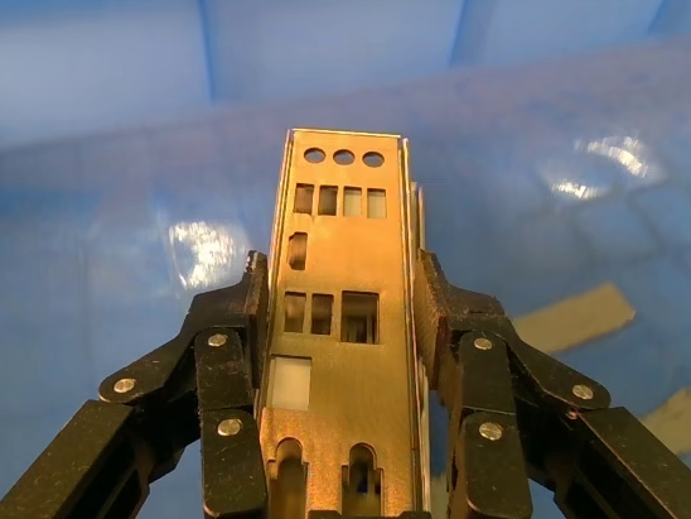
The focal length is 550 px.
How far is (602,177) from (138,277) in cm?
20.1

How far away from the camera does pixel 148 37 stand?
0.738 ft

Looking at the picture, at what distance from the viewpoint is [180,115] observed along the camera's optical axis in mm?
255

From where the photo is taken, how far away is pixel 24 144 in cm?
23.9

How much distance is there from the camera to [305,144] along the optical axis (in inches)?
7.87

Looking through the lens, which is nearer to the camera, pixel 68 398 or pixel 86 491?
pixel 86 491

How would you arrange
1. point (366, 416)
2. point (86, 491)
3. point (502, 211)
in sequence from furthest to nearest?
point (502, 211) > point (366, 416) > point (86, 491)

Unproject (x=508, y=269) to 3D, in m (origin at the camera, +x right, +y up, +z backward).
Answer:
(0.062, -0.004, -0.213)

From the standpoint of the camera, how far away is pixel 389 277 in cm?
17.0

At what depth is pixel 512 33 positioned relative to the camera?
28.4cm

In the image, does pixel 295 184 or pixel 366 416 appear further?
pixel 295 184

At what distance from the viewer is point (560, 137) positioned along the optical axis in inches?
10.41

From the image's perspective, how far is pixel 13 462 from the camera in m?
0.15

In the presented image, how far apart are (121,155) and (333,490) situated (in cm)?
17.6

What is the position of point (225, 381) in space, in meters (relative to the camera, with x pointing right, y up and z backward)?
(-0.023, -0.023, -0.103)

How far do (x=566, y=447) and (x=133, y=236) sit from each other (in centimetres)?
17.0

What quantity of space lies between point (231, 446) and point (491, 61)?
0.26m

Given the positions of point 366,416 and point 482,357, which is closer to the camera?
point 482,357

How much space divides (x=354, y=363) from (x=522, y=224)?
0.11m

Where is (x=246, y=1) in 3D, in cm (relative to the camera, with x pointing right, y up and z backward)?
(-4.2, 10.8, -22.8)

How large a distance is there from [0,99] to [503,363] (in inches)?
8.90

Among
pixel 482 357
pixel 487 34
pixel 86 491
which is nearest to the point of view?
pixel 86 491

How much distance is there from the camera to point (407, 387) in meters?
0.15
